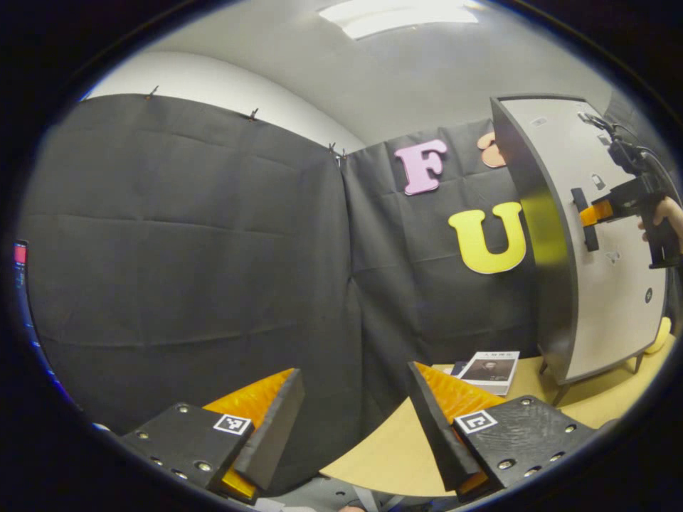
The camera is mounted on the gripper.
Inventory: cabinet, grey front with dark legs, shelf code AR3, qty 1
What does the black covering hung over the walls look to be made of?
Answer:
Fabric, like a cloth sheet
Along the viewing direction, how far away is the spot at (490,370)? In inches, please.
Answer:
20.8
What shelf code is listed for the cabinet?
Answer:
AR3
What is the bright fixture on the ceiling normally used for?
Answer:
It's used to light the room.
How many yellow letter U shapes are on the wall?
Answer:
One
